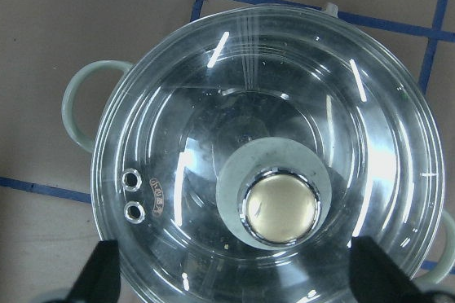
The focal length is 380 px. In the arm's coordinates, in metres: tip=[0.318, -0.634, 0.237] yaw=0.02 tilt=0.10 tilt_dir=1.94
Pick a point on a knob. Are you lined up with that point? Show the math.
Knob: pixel (280, 204)
Where the gripper would land: (228, 209)
Offset right in the picture ≈ 0.028 m
Offset up in the picture ≈ 0.006 m
Picture right, in the arm's axes = (cos(yaw), sin(yaw)) = (cos(0.02), sin(0.02)) = (1.000, 0.020)
Picture up, in the arm's axes = (-sin(yaw), cos(yaw)) = (-0.020, 1.000)
Move = offset right × picture right + offset up × picture up = 0.028 × (1.000, 0.020) + 0.006 × (-0.020, 1.000) = (0.028, 0.007) m
Goal = tip + move = (0.318, -0.634) + (0.028, 0.007) = (0.346, -0.627) m
Length of the move = √(0.028² + 0.007²) = 0.029 m
Lined up (within 0.02 m)? 0.029 ≥ 0.02, so no
